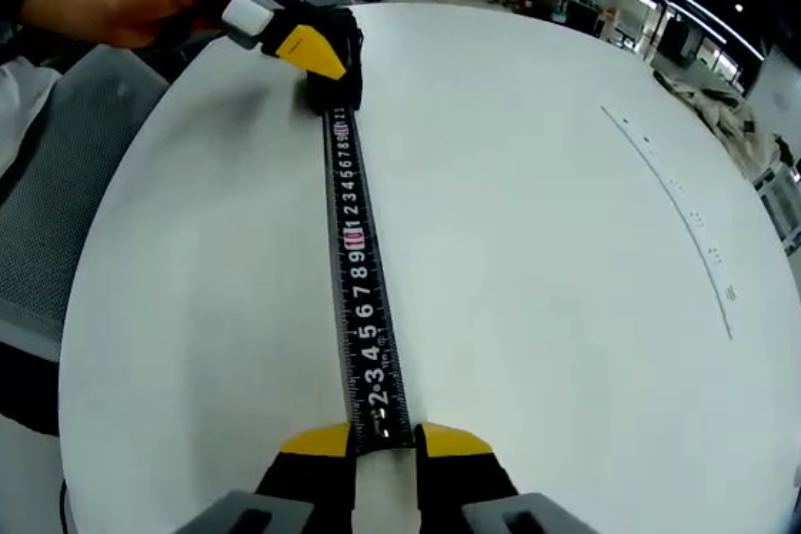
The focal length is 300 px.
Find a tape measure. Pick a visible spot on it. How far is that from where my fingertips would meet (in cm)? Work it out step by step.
Where the fingertips would meet: pixel (396, 421), depth: about 12.5 cm
Tape measure: pixel (380, 423), depth: about 11.3 cm
Forward = object depth - fingertip depth = 11.3 - 12.5 = -1.2 cm
Right of the fingertips: about -0.7 cm
Down from the fingertips: about -0.5 cm
Distance = sqrt(forward^2 + right^2 + down^2) = sqrt((-1.2)^2 + (-0.7)^2 + (-0.5)^2) = 1.5 cm
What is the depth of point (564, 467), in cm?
11.5
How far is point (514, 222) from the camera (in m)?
0.175
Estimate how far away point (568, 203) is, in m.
0.183
